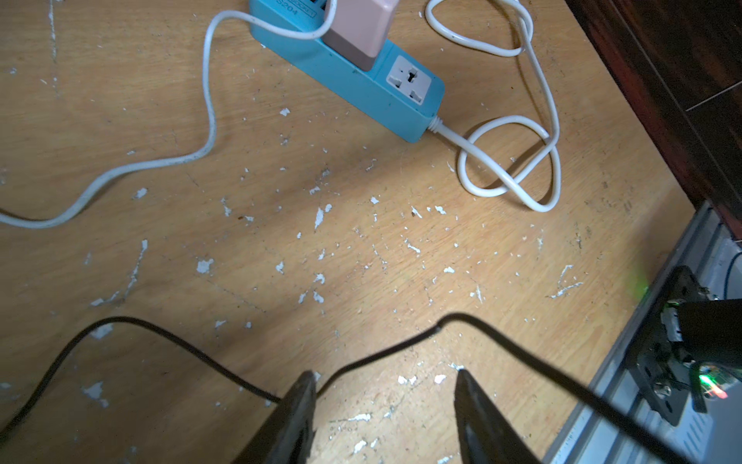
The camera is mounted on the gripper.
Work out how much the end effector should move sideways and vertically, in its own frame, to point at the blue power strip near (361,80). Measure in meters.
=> It's 0.014 meters to the left and 0.097 meters up.
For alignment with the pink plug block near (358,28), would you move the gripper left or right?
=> Left for the pink plug block near (358,28).
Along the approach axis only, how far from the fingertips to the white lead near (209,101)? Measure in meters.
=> Approx. 0.123 meters.
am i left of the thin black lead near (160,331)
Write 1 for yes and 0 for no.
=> 0
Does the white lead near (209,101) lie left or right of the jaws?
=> Hmm, left.
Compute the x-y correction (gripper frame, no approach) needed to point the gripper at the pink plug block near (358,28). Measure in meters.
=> To line the gripper up with the pink plug block near (358,28) in its own frame, it should move 0.014 meters to the left and 0.124 meters up.
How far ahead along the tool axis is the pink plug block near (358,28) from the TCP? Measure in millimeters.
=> 147 millimeters along the approach axis.
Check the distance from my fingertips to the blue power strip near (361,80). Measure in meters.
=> My estimate: 0.192 meters.
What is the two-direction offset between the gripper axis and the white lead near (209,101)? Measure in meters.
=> The alignment correction needed for the white lead near (209,101) in gripper coordinates is 0.110 meters to the left and 0.085 meters up.
